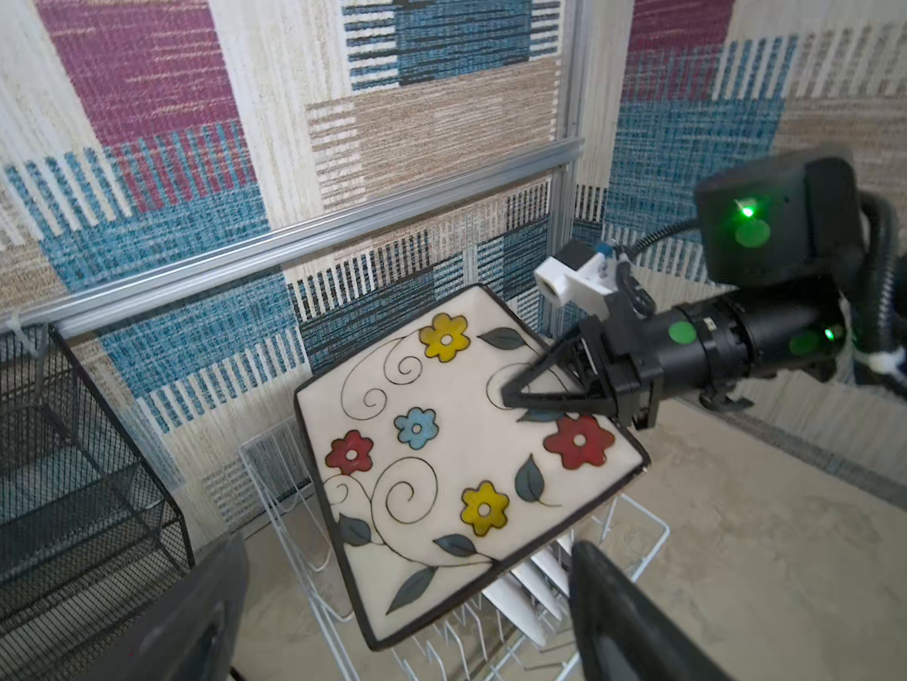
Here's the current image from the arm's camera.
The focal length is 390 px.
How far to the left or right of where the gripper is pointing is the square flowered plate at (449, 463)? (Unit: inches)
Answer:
right by 1.2
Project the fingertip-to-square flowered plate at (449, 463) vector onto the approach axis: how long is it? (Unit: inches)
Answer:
6.4
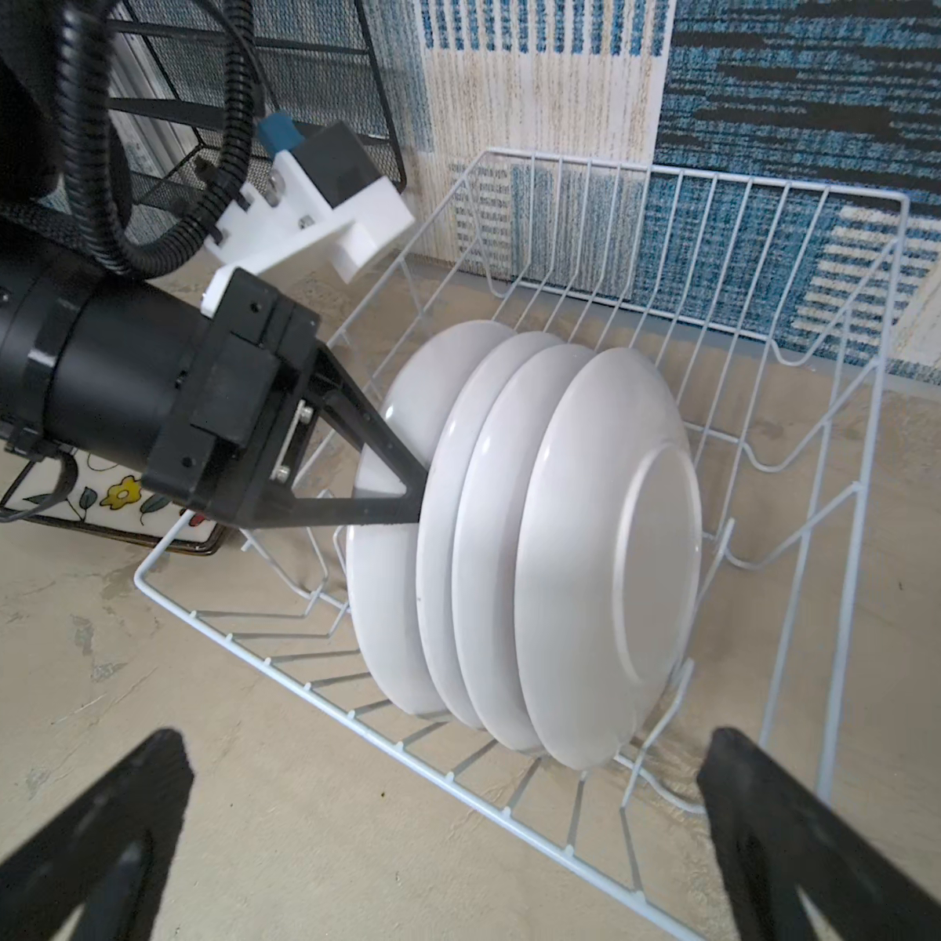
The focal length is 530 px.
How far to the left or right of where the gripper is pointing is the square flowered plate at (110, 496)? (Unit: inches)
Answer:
left by 11.2
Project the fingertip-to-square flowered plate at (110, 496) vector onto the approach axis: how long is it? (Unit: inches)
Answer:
12.6
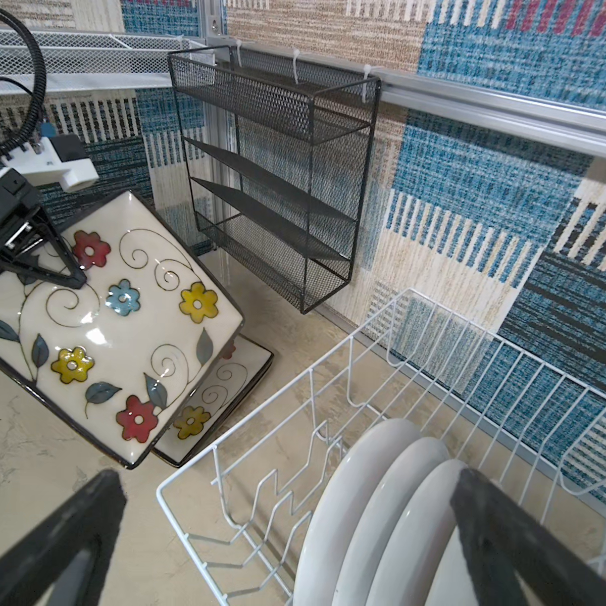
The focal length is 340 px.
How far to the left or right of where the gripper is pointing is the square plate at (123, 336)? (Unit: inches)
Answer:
left by 7.2
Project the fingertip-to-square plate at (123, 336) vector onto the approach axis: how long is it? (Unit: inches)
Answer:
9.9
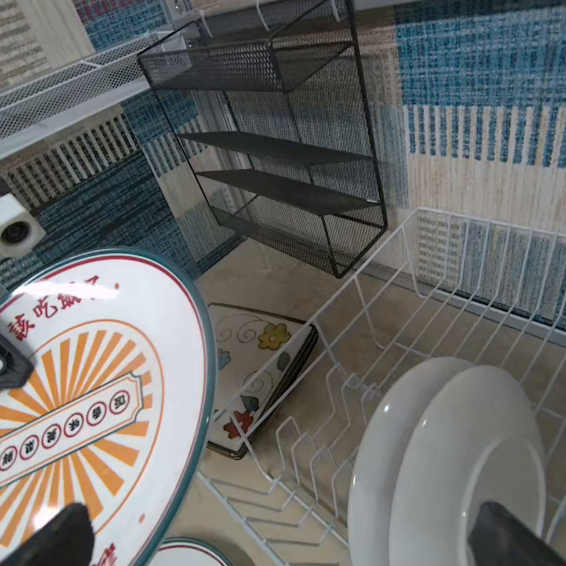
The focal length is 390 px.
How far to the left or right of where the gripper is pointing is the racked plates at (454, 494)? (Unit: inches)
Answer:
right by 4.4
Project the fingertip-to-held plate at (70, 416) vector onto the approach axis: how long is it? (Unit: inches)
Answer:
4.3
